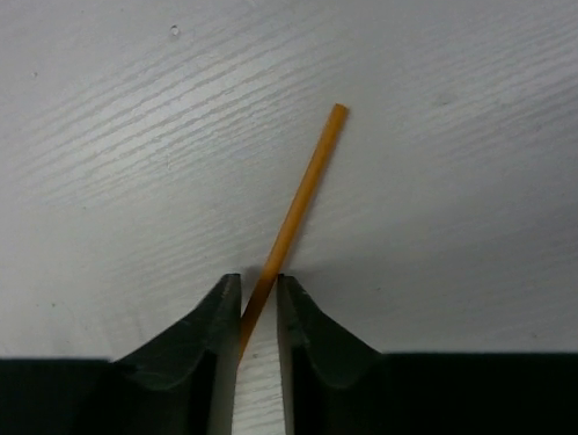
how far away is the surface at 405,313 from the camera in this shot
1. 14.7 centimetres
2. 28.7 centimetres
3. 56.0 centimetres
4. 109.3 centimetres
1.
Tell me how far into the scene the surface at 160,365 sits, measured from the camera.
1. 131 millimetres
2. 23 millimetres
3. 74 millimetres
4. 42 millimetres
3.
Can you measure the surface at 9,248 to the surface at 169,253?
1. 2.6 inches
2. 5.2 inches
1.
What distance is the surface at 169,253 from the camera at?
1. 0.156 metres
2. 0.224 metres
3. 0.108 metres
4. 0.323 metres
1.
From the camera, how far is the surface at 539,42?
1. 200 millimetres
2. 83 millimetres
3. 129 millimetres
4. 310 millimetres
3.
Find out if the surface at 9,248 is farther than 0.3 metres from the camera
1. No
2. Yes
1.
